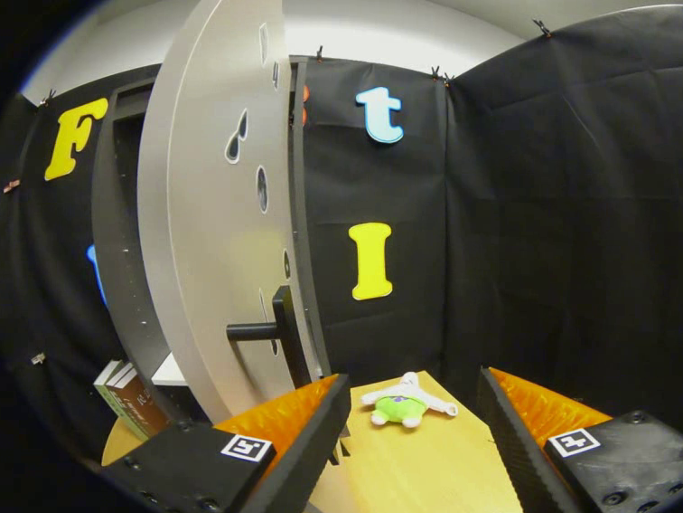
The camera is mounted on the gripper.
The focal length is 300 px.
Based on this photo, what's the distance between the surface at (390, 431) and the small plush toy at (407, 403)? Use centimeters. Just about 9.4 cm.
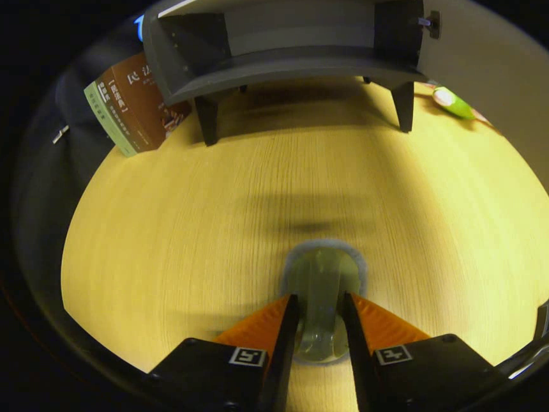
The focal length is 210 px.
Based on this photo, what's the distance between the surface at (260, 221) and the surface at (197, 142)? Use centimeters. Just about 23.6 cm.
